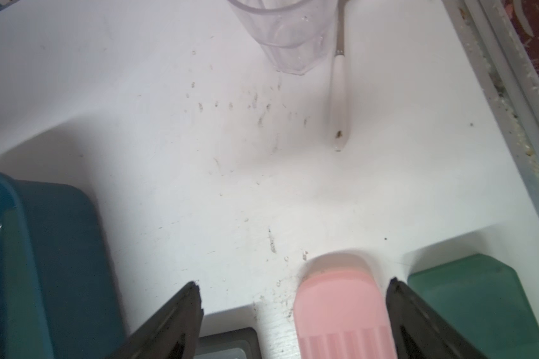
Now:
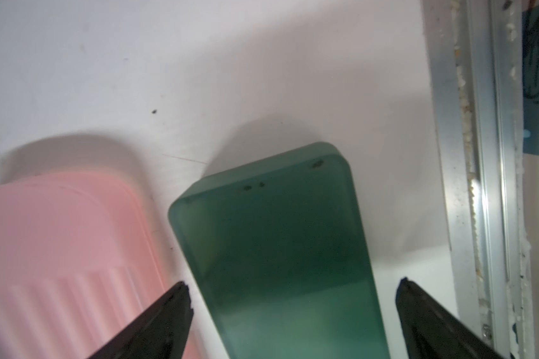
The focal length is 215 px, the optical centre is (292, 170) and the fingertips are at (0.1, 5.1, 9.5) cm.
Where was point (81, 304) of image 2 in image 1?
[356, 349]
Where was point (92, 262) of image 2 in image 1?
[363, 322]
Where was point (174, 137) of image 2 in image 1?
[394, 251]
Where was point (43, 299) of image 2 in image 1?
[336, 345]
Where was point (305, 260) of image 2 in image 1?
[496, 328]
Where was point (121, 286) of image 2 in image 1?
[379, 338]
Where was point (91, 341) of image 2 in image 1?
out of view
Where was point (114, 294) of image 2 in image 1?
[375, 344]
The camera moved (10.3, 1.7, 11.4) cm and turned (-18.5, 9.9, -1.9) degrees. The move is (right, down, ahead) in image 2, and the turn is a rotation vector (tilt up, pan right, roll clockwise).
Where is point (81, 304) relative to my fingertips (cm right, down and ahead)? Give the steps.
In image 1: (356, 349)
Lens distortion: small
Corrected for the turn = (356, 349) rotated by (18.5, -9.9, 1.9) degrees = (306, 251)
Disparity in x = 306 - 81 = 225 px
Pixels from centre = 306 - 292 = 14 px
Depth = (focal length * move right - pixels from centre * move ahead) / disparity = (215 * 10.3 - 14 * 11.4) / 225 = (2214.5 - 159.6) / 225 = 2054.9 / 225 = 9.1 cm
Right of the camera: about -9.0 cm
Down from the camera: about 5.3 cm
Offset = (right, down, depth) - fingertips = (-9.0, 5.3, 9.1) - (0.1, 5.1, 9.5) = (-9.1, 0.2, -0.4) cm
Between the fingers? no
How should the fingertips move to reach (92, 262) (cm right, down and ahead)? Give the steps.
In image 1: (363, 322)
Lens distortion: small
Corrected for the turn = (363, 322) rotated by (18.5, -9.9, 1.9) degrees = (313, 233)
Disparity in x = 313 - 92 = 221 px
Pixels from centre = 313 - 292 = 21 px
Depth = (focal length * move right - pixels from centre * move ahead) / disparity = (215 * 10.3 - 21 * 11.4) / 221 = (2214.5 - 239.4) / 221 = 1975.1 / 221 = 8.9 cm
Right of the camera: about -8.4 cm
Down from the camera: about 3.6 cm
Offset = (right, down, depth) - fingertips = (-8.4, 3.6, 8.9) - (0.1, 5.1, 9.5) = (-8.5, -1.5, -0.6) cm
Between the fingers? no
